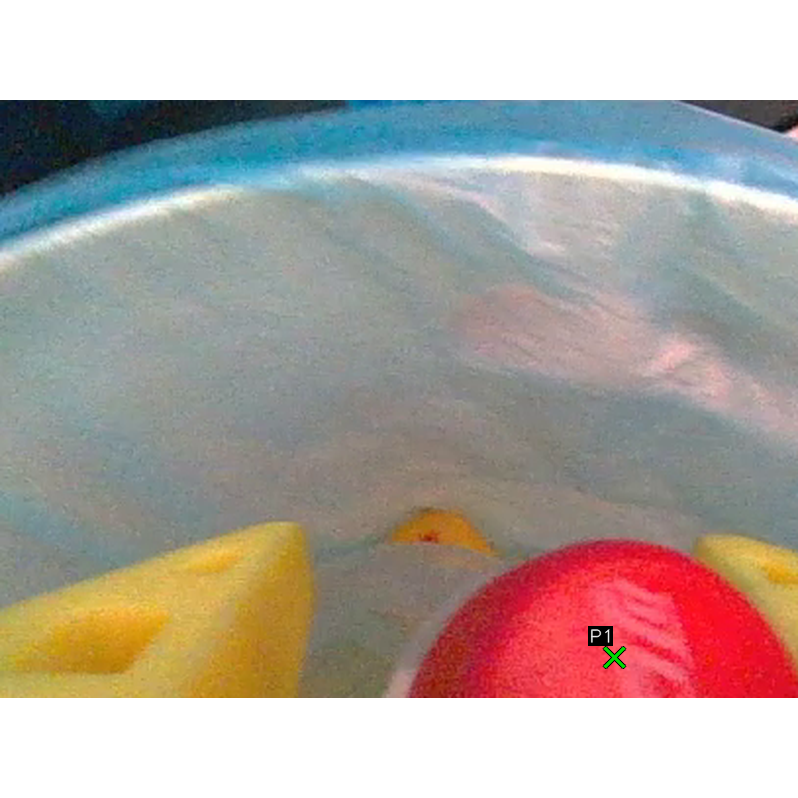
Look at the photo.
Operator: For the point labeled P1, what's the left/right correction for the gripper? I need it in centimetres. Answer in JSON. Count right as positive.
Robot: {"right_cm": 0.9}
